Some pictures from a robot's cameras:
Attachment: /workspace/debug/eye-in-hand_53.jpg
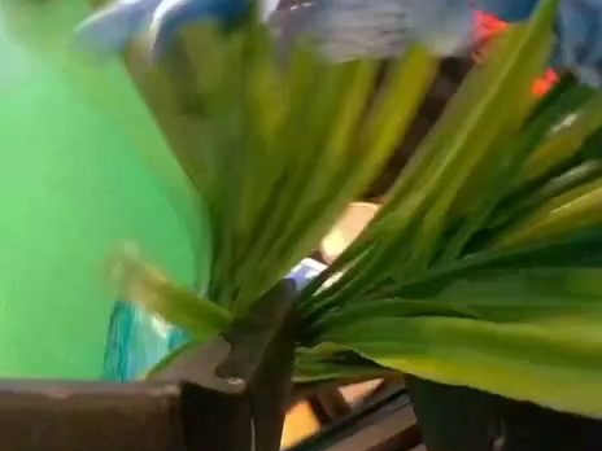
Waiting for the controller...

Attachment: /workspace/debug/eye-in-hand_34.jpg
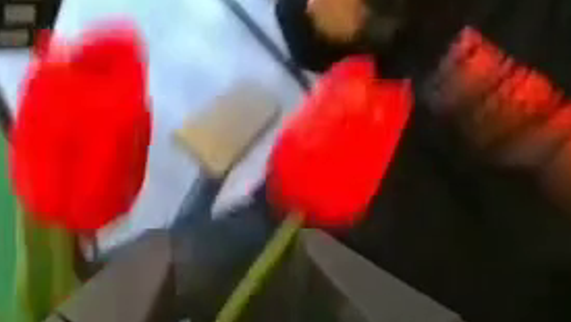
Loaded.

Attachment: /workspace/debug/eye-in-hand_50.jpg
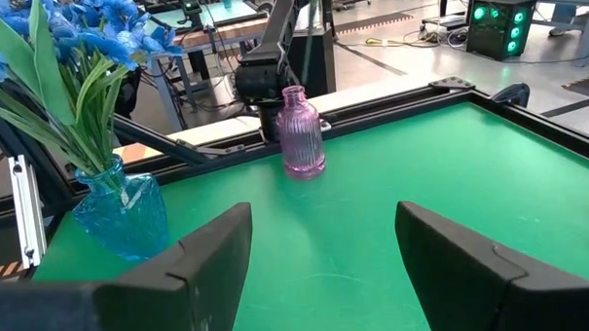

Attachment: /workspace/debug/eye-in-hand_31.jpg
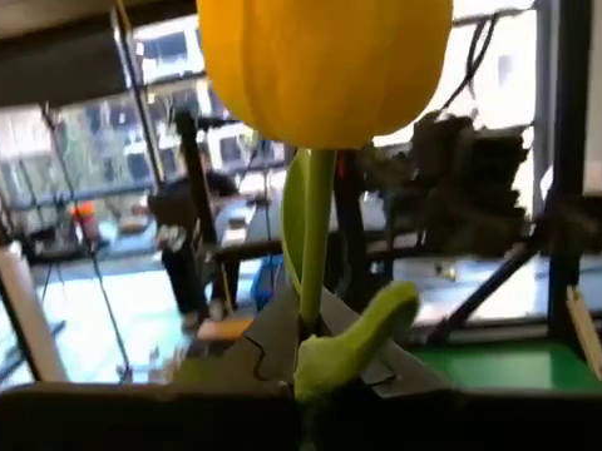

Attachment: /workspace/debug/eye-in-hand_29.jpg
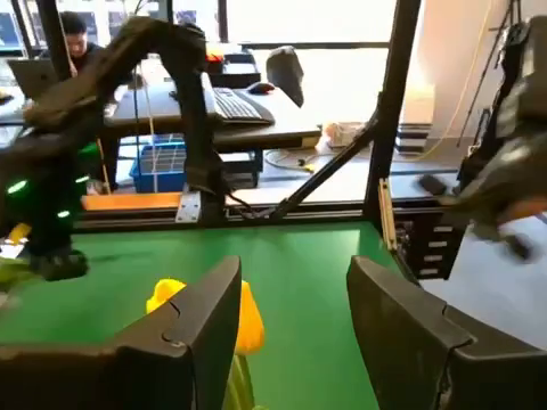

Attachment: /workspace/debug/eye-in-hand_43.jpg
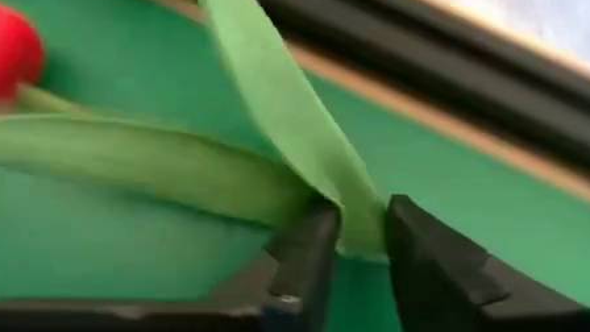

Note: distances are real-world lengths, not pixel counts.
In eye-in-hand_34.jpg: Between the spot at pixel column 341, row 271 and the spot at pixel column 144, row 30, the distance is 256.4 cm.
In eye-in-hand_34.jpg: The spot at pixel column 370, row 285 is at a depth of 8.7 cm.
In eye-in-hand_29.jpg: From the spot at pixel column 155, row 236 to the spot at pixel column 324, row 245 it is 36.2 cm.
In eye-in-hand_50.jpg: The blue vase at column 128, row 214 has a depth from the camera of 32.9 cm.
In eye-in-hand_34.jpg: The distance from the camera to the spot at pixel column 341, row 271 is 9.1 cm.
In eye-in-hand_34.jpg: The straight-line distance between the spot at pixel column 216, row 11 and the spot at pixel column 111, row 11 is 55.1 cm.
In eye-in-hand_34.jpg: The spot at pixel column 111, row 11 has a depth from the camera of 253.0 cm.
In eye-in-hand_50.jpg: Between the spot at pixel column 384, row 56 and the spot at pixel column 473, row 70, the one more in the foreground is the spot at pixel column 473, row 70.
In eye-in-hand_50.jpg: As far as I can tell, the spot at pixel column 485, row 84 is 250.7 cm from the camera.
